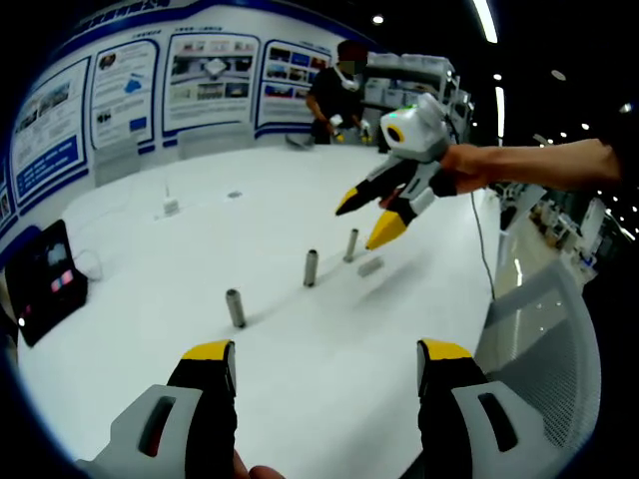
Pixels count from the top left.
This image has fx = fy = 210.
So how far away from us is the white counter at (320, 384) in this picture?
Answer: 0.178m
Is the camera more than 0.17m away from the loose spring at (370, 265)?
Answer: yes
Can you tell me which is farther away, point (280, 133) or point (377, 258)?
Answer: point (280, 133)
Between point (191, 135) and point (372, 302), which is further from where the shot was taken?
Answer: point (191, 135)
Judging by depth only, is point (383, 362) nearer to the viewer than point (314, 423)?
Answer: no
